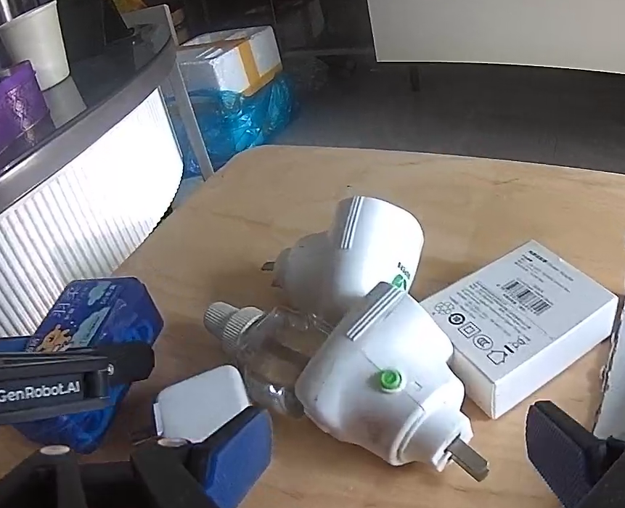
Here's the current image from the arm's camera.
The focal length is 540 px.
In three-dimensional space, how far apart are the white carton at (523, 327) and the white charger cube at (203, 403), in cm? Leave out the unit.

13.4

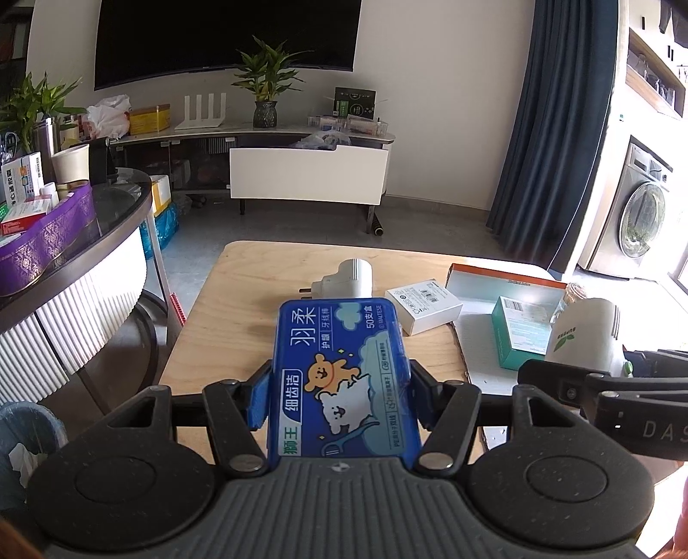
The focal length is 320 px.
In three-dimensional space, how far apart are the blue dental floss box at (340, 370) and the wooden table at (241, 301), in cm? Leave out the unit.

26.5

